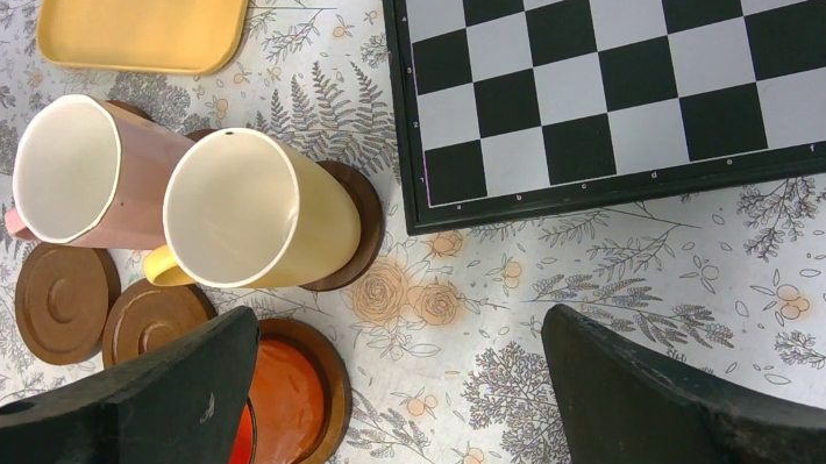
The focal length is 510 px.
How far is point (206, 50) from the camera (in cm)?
39.5
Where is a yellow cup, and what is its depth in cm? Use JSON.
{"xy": [258, 216], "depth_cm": 29.2}
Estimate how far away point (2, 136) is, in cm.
47.3
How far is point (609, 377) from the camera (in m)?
0.10
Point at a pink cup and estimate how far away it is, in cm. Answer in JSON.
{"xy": [98, 158], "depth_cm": 29.9}
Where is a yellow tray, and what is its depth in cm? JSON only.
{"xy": [152, 21], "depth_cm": 41.7}
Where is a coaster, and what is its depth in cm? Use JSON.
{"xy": [66, 290], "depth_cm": 41.8}
